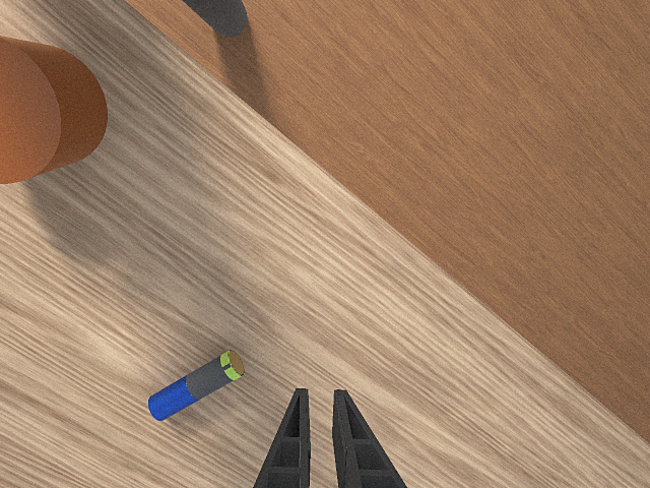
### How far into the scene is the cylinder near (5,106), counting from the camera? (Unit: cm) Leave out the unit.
16.9

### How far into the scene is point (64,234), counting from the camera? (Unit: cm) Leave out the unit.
24.1

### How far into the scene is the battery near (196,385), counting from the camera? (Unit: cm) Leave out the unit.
26.5

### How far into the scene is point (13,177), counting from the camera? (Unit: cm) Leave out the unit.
17.9

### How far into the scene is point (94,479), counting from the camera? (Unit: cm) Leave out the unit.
30.5

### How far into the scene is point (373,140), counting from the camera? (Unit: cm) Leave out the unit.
115.5

